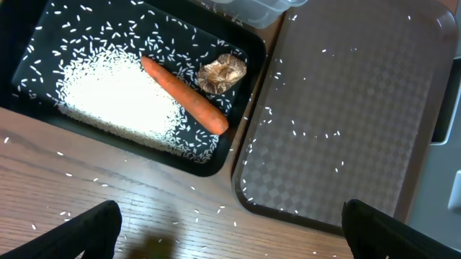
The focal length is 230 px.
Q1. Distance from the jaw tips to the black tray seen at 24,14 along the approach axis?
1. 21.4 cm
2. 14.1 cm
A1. 1

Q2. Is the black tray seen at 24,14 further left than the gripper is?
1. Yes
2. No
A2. 1

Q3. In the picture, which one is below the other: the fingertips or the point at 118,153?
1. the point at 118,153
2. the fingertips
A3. 2

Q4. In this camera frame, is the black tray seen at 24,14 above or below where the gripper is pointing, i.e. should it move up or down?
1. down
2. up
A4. 2

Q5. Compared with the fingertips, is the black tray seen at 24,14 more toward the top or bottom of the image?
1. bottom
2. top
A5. 2

